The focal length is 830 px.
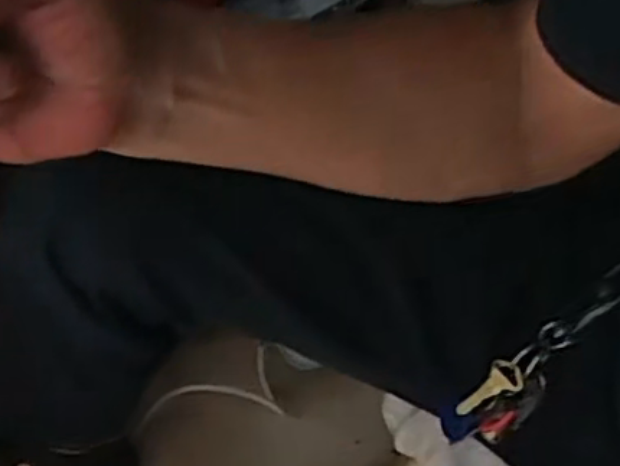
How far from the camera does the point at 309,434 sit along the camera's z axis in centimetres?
93.3

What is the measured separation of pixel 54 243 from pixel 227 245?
0.316 feet

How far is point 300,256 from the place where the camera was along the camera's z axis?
48.6 centimetres

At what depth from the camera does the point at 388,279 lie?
0.53m

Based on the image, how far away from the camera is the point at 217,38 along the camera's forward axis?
0.36 meters

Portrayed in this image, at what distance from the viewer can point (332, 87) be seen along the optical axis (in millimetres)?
399

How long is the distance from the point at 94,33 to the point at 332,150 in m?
0.15

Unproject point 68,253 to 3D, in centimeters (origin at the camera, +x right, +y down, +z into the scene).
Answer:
(-12.4, 1.0, 41.8)

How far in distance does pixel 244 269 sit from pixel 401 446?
28.7 centimetres

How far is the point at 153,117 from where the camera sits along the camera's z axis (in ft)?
1.15

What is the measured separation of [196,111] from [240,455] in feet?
2.03

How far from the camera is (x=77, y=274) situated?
42.7cm

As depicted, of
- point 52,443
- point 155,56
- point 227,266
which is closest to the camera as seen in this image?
point 155,56

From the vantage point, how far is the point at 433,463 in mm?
640

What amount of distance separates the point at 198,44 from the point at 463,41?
0.474ft

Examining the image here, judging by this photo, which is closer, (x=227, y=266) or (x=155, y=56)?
(x=155, y=56)

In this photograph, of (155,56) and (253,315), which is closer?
(155,56)

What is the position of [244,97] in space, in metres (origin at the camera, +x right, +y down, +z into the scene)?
(-0.029, -0.058, 0.372)

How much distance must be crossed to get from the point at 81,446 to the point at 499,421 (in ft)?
1.30

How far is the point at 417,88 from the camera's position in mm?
421

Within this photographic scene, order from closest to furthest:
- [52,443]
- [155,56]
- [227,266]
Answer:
[155,56] → [227,266] → [52,443]

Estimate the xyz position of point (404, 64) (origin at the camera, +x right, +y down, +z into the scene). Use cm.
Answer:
(4.3, -7.8, 42.0)
